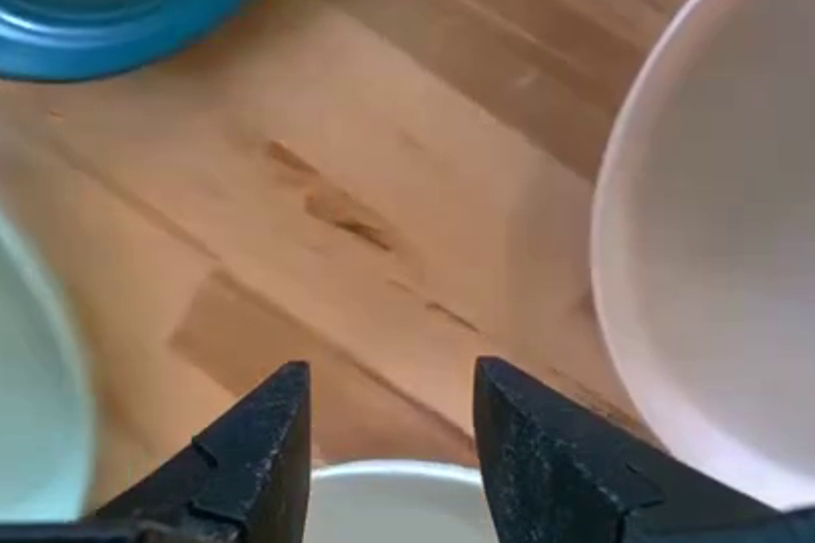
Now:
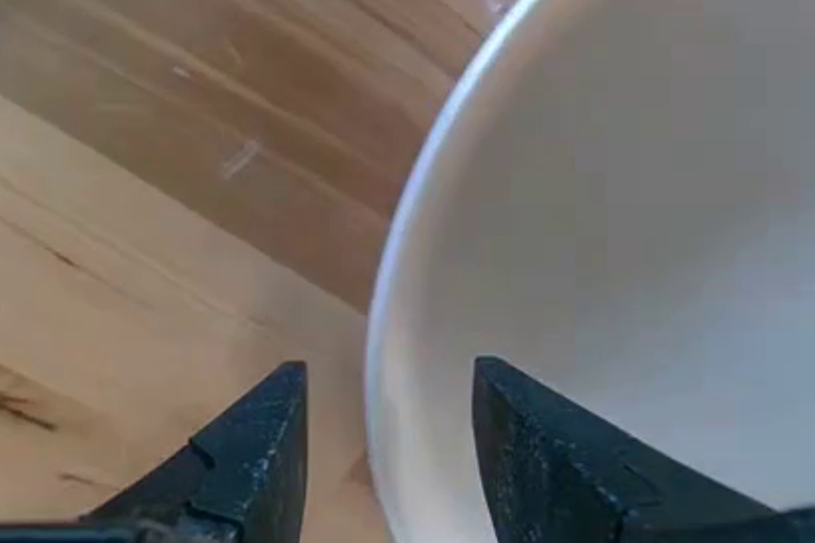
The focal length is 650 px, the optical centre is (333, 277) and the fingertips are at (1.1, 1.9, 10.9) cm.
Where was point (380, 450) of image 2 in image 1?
[601, 294]
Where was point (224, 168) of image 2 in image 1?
[511, 85]
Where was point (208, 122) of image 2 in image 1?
[505, 56]
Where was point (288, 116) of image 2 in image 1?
[557, 53]
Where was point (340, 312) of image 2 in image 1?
[579, 185]
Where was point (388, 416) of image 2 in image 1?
[605, 269]
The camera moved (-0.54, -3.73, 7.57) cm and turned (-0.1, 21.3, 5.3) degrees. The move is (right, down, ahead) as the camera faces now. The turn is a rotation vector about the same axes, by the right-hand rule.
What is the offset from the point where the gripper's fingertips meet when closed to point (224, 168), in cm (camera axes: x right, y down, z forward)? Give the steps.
Match in image 1: (511, 85)
Lens distortion: small
Corrected for the turn = (511, 85) rotated by (0.1, -21.3, -5.3) degrees = (247, 85)
Parallax in y = 85 - 168 = -83 px
Pixels from centre = 85 - 277 = -192 px
Depth = (focal length · move down - pixels from centre · move ahead) / parallax = (650 · (-3.73) - (-192) · 7.57) / (-83) = (-2424.5 - (-1453.44)) / (-83) = -971.06 / (-83) = 11.7 cm
Right of the camera = (x - centre x) · depth / focal length = (224 - 333) · 11.7 / 650 = -2.0 cm
Down from the camera = (y - centre y) · depth / focal length = (168 - 277) · 11.7 / 650 = -2.0 cm
From the fingertips = (right, down, depth) - fingertips = (-2.0, -2.0, 11.7) - (1.1, 1.9, 10.9) = (-3.1, -3.9, 0.8) cm
If I closed now, would that point be between the fingertips? no
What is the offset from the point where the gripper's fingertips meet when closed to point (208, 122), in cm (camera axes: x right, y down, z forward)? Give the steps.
Match in image 1: (505, 56)
Lens distortion: small
Corrected for the turn = (505, 56) rotated by (0.1, -21.3, -5.3) degrees = (239, 56)
Parallax in y = 56 - 122 = -66 px
Pixels from centre = 56 - 277 = -221 px
Depth = (focal length · move down - pixels from centre · move ahead) / parallax = (650 · (-3.73) - (-221) · 7.57) / (-66) = (-2424.5 - (-1672.97)) / (-66) = -751.53 / (-66) = 11.4 cm
Right of the camera = (x - centre x) · depth / focal length = (208 - 333) · 11.4 / 650 = -2.2 cm
Down from the camera = (y - centre y) · depth / focal length = (122 - 277) · 11.4 / 650 = -2.7 cm
From the fingertips = (right, down, depth) - fingertips = (-2.2, -2.7, 11.4) - (1.1, 1.9, 10.9) = (-3.3, -4.6, 0.5) cm
If I closed now, would that point be between the fingertips? no
